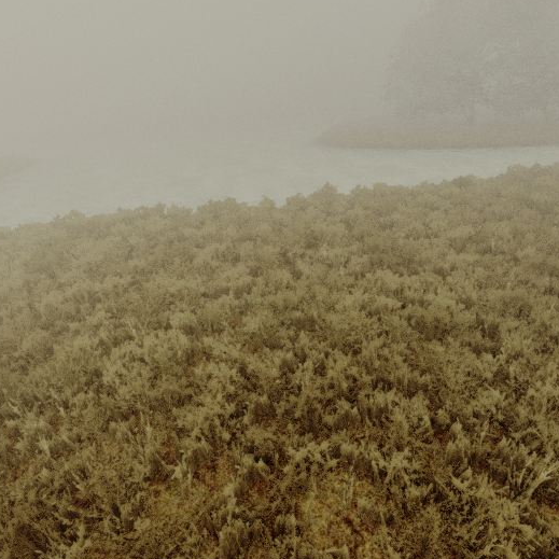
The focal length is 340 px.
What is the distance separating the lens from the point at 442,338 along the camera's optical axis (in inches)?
208

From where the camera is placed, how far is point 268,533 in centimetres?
291

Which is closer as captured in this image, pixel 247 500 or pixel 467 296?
pixel 247 500

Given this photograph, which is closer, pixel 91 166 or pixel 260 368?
pixel 260 368

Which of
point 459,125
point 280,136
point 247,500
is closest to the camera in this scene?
point 247,500

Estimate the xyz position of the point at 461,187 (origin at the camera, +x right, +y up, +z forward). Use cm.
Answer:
(671, 339, 1271)

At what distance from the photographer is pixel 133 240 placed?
9280 mm

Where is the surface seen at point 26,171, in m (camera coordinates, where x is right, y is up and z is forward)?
(-20.11, 8.58, 27.32)

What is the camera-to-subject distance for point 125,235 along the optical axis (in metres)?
10.2

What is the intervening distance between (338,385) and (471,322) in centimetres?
231

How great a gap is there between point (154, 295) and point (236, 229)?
399 cm

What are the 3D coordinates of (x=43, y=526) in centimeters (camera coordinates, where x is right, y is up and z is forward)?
(-208, -217, 304)

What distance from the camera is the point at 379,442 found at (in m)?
3.95

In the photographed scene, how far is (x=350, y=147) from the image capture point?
94.7ft

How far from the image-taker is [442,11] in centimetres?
3206

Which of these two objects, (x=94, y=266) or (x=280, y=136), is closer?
(x=94, y=266)

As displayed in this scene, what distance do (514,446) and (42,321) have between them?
7.04 metres

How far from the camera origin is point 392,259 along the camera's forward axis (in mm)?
7027

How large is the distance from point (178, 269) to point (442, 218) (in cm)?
734

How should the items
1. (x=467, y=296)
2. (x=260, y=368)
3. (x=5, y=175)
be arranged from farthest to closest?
(x=5, y=175) > (x=467, y=296) > (x=260, y=368)
